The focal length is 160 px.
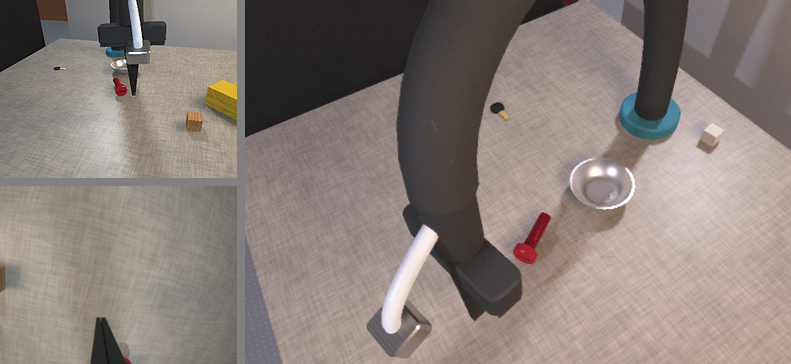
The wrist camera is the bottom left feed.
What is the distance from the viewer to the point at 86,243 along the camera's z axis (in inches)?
6.41

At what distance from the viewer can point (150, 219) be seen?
16.8 centimetres

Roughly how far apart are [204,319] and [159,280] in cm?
10.3

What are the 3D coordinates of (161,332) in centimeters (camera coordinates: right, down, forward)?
(6.0, 7.6, 20.5)

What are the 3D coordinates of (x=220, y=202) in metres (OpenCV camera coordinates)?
(0.143, -0.098, 0.175)

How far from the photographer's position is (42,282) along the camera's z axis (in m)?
0.165

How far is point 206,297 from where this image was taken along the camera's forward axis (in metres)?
0.205

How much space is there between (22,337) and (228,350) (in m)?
0.368

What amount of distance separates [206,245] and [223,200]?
0.237ft

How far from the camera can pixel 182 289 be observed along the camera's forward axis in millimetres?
194

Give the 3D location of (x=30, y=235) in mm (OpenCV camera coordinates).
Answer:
(-92, -44, 150)

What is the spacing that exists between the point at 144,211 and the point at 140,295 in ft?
0.311

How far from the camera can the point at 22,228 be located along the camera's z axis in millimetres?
147

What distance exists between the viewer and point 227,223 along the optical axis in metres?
0.184

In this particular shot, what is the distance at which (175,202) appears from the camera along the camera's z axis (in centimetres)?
16.7

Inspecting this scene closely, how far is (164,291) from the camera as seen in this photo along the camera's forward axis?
0.191 meters
